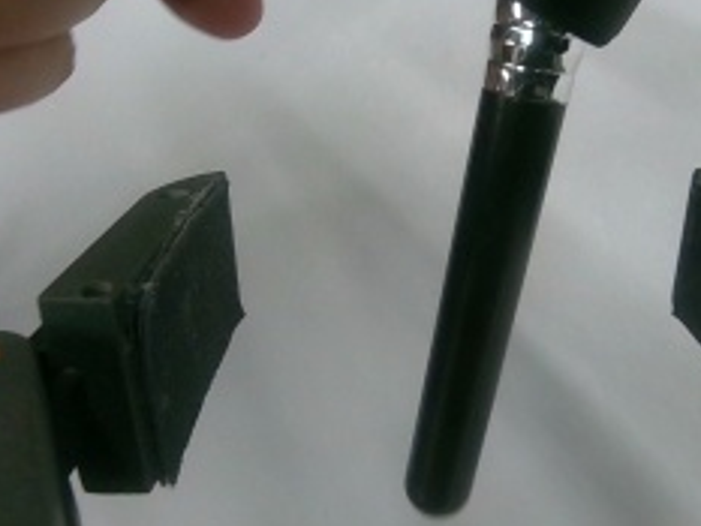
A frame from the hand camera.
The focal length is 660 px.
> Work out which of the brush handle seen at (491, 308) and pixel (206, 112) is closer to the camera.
The brush handle seen at (491, 308)
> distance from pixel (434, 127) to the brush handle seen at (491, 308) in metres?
0.148 m
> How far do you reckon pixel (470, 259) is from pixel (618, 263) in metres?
0.105 m
